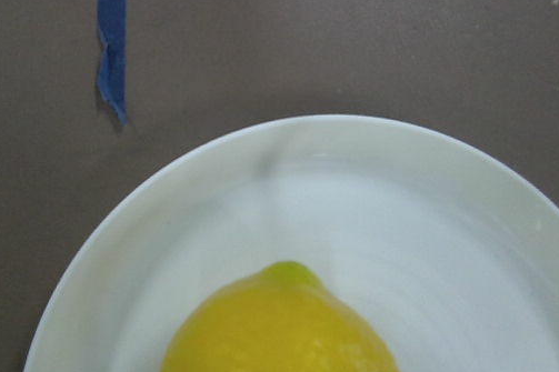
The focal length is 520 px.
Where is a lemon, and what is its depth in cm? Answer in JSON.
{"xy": [272, 348], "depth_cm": 11.0}
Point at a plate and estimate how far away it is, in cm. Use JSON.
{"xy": [442, 247], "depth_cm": 16.7}
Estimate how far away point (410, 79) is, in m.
0.180
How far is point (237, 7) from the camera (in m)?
0.180
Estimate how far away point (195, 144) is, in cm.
17.3
